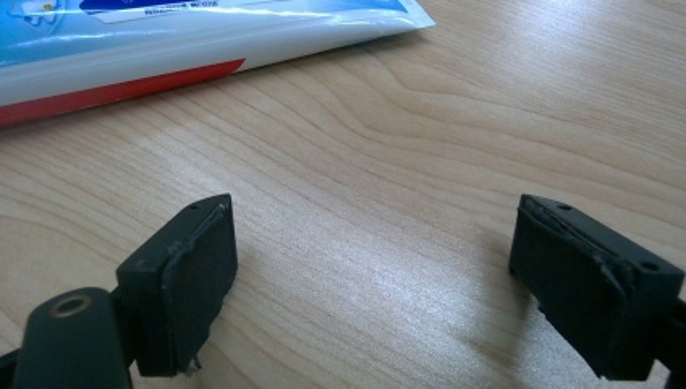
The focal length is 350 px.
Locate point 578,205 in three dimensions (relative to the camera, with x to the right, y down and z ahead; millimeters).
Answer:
(76, 4, 113)

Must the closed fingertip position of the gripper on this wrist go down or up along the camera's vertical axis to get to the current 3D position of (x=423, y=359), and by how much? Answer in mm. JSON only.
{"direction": "down", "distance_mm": 37}

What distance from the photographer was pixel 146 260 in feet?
0.20

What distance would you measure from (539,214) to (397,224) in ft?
0.14

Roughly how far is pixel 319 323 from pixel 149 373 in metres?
0.04

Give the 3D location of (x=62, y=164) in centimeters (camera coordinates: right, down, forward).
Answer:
(-9.7, -1.0, 12.1)

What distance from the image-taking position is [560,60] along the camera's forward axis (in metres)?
0.14

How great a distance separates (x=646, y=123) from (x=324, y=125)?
0.12 m

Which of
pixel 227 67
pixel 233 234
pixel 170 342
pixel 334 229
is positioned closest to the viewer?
pixel 170 342

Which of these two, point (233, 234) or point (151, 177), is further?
point (151, 177)

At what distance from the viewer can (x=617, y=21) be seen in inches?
6.11

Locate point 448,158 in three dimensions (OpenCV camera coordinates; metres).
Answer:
(0.037, -0.012, 0.122)

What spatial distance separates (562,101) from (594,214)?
48mm

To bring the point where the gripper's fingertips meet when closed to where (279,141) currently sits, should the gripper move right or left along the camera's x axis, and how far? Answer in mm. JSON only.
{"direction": "left", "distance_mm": 31}

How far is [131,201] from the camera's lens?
0.375ft

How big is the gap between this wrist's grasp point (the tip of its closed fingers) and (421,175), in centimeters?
2.3

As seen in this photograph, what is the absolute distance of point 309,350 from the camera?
9.3 cm

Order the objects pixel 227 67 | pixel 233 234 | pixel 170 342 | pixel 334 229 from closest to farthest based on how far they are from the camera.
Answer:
pixel 170 342
pixel 233 234
pixel 334 229
pixel 227 67

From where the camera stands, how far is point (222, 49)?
0.409ft

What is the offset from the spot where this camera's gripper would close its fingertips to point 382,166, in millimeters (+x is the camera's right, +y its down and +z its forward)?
(5, -16, 8)

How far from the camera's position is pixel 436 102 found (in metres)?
0.13

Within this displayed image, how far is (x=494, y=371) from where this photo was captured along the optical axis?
0.297 ft

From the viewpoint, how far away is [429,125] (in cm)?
12.8

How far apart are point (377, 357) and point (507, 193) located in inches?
2.60

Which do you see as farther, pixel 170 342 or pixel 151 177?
pixel 151 177

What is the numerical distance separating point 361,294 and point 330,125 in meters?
0.06

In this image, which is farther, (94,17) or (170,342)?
(94,17)
